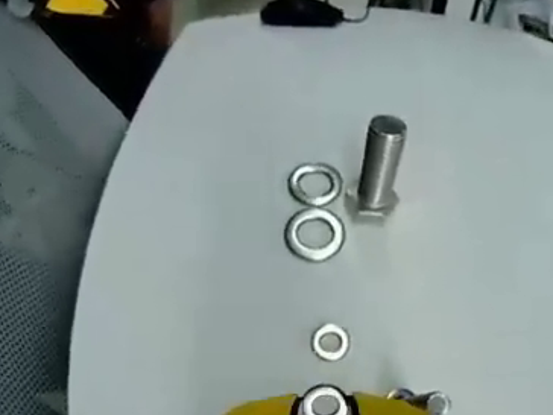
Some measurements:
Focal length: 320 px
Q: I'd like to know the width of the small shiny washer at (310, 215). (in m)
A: 0.036
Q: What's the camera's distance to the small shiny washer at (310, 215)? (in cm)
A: 20.1
